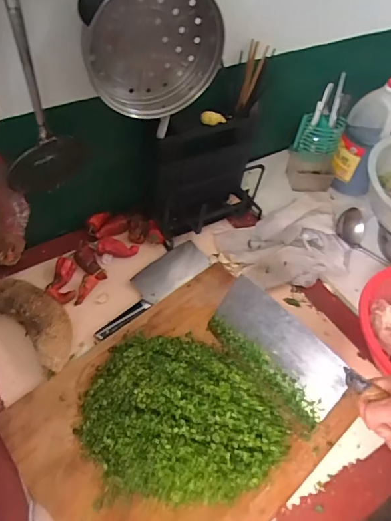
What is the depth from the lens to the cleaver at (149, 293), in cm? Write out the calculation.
Opposite edges: (93, 335), (207, 256)
Real size across the view ≈ 28.1 cm
Size in pixels = √((207 − 93)² + (335 − 256)²) = 139 px
Focal length ≈ 420 px
Depth = focal length × real size ÷ size in pixels = 420 × 28.1 ÷ 139 = 84.9 cm
